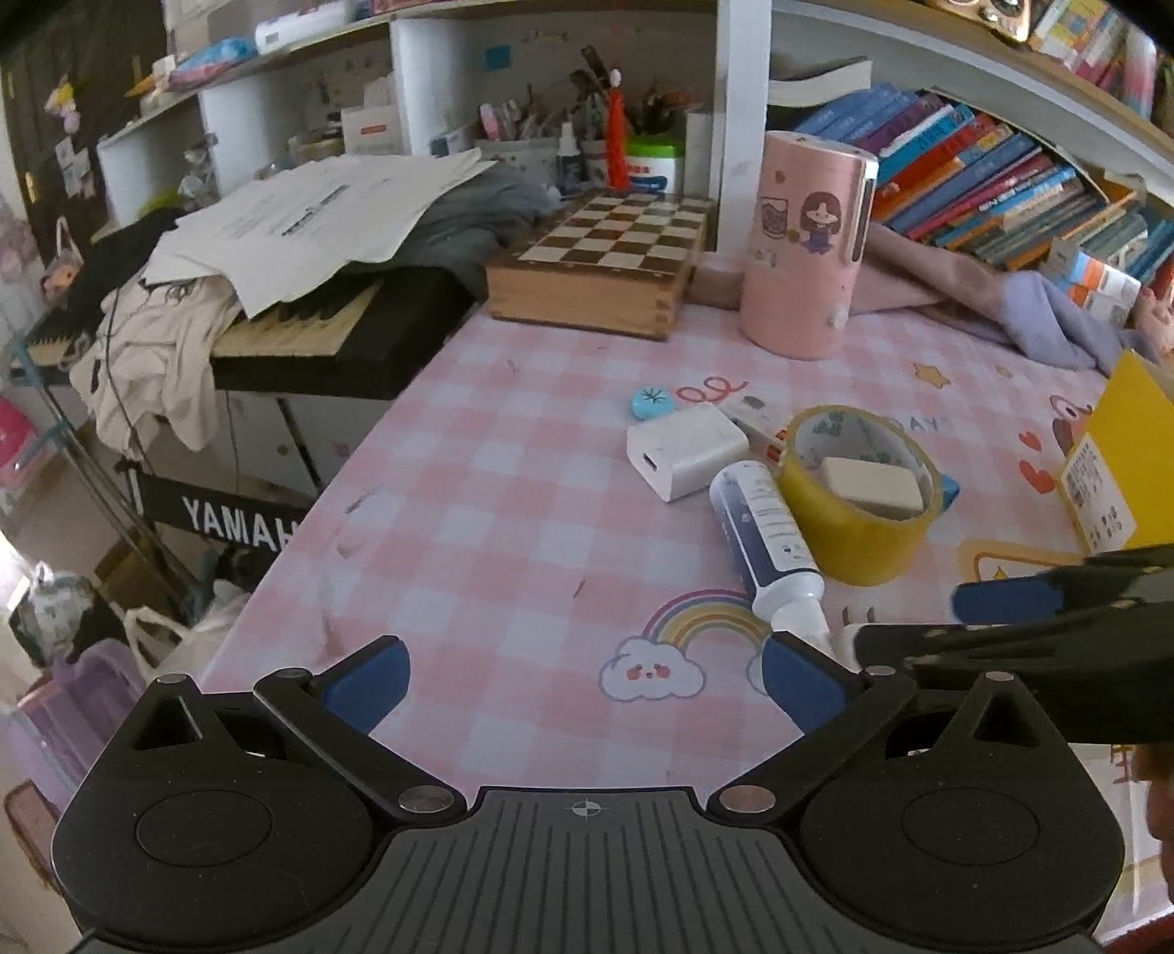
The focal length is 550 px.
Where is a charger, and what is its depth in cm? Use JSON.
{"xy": [679, 452], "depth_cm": 27.5}
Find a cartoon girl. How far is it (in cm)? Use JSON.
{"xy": [821, 216], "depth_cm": 30.4}
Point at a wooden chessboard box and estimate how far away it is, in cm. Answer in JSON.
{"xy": [613, 263], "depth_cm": 39.0}
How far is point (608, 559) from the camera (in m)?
0.26
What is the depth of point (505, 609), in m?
0.24
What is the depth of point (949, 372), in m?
0.39
